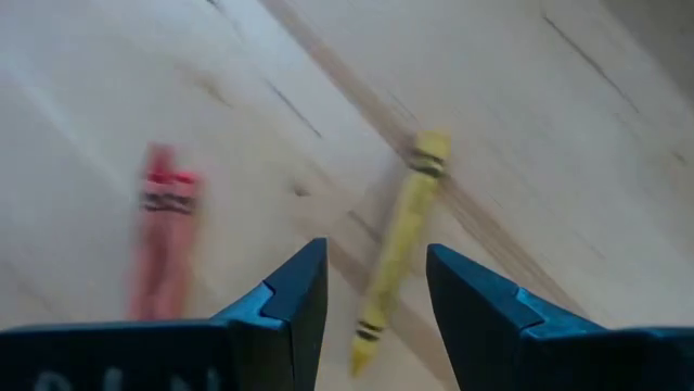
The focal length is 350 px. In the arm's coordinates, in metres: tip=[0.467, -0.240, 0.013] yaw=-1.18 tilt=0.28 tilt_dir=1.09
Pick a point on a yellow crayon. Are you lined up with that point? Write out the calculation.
Yellow crayon: pixel (396, 252)
Going straight down, the gripper lands at: (391, 243)
Gap right in the image ≈ 0.002 m
Gap up in the image ≈ -0.003 m
Image right, in the arm's axes = (cos(yaw), sin(yaw)) = (cos(-1.18), sin(-1.18)) = (0.381, -0.925)
Image up, in the arm's axes = (-sin(yaw), cos(yaw)) = (0.925, 0.381)
Move = gap right × image right + gap up × image up = 0.002 × (0.381, -0.925) + (-0.003) × (0.925, 0.381) = (-0.002, -0.003) m
Target = tip + move = (0.467, -0.240) + (-0.002, -0.003) = (0.465, -0.243) m
Length of the move = √((-0.002)² + (-0.003)²) = 0.004 m
Lined up (within 0.02 m)? 0.004 < 0.02, so yes
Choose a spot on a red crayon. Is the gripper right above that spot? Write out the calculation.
Red crayon: pixel (158, 236)
Going straight down, the gripper lands at: (391, 243)
Gap right in the image ≈ -0.089 m
Gap up in the image ≈ -0.001 m
Image right, in the arm's axes = (cos(yaw), sin(yaw)) = (cos(-1.18), sin(-1.18)) = (0.381, -0.925)
Image up, in the arm's axes = (-sin(yaw), cos(yaw)) = (0.925, 0.381)
Move = gap right × image right + gap up × image up = -0.089 × (0.381, -0.925) + (-0.001) × (0.925, 0.381) = (-0.035, 0.082) m
Target = tip + move = (0.467, -0.240) + (-0.035, 0.082) = (0.432, -0.158) m
Length of the move = √((-0.035)² + 0.082²) = 0.089 m
Lined up (within 0.02 m)? 0.089 ≥ 0.02, so no
